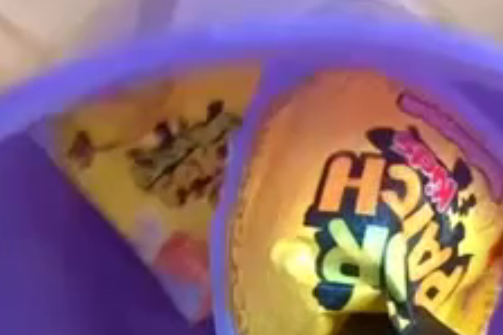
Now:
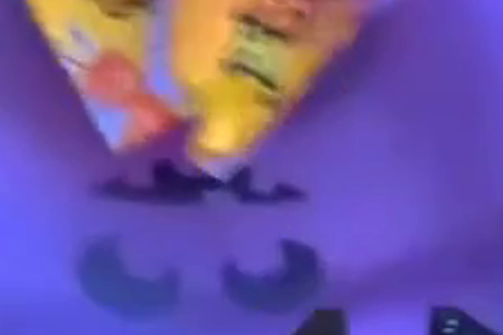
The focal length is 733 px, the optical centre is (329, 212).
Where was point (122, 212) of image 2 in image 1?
hidden
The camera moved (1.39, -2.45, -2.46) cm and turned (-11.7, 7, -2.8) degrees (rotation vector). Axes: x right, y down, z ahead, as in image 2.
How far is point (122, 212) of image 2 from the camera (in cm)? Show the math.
In image 1: hidden, so can't triangulate
Depth ≈ 17.4 cm
